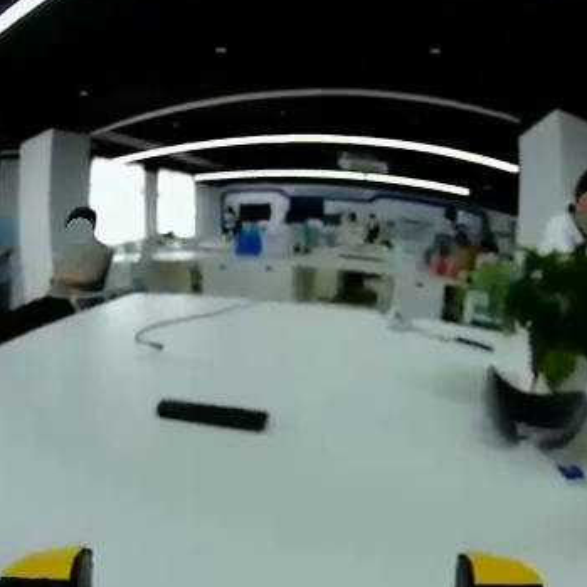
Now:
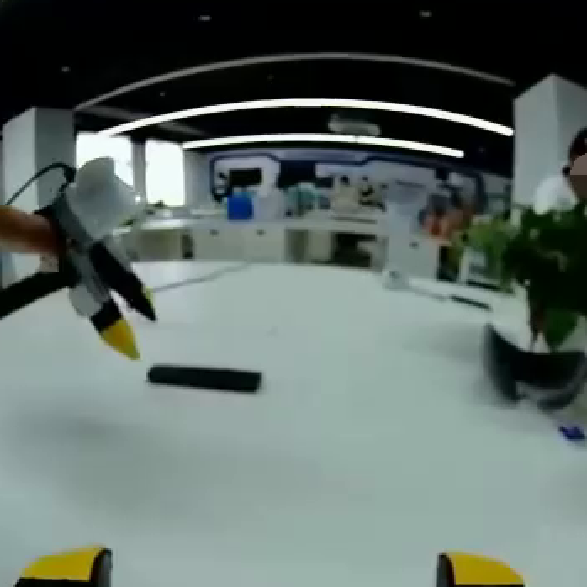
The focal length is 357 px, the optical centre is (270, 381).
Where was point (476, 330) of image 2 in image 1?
[479, 372]
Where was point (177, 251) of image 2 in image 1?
[186, 284]
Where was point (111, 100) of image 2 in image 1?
[127, 127]
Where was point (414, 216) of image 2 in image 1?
[420, 254]
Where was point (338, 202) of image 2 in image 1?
[346, 240]
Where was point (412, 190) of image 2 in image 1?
[419, 229]
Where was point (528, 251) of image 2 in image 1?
[531, 295]
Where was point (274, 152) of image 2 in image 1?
[284, 187]
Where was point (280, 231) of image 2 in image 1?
[287, 268]
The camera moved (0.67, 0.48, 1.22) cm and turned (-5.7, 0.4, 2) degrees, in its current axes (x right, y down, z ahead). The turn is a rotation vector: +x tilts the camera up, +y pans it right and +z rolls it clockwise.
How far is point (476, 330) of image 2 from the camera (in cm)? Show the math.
Same point in image 1: (479, 372)
Lens distortion: too large to triangulate
Depth ≈ 63.8 cm
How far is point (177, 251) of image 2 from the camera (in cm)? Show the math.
Same point in image 1: (186, 284)
Lens distortion: too large to triangulate
Depth ≈ 294.3 cm
